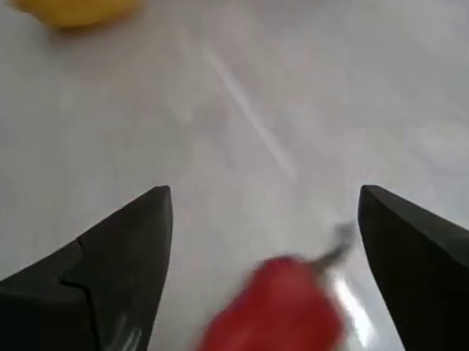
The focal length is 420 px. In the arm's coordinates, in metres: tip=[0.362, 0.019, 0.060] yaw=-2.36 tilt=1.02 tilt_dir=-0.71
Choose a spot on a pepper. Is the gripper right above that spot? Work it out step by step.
Pepper: at (278, 325)
Spot straight below the gripper: (273, 278)
Error right in the picture ≈ 0.001 m
Error up in the picture ≈ -0.017 m
Picture right, in the arm's axes = (cos(yaw), sin(yaw)) = (cos(-2.36), sin(-2.36)) = (-0.710, -0.704)
Picture up, in the arm's axes = (-sin(yaw), cos(yaw)) = (0.704, -0.710)
Move = error right × picture right + error up × picture up = 0.001 × (-0.710, -0.704) + (-0.017) × (0.704, -0.710) = (-0.013, 0.011) m
New position = tip + move = (0.362, 0.019) + (-0.013, 0.011) = (0.349, 0.030) m
Length of the move = √((-0.013)² + 0.011²) = 0.017 m
Lined up (within 0.02 m)? 0.017 < 0.02, so yes
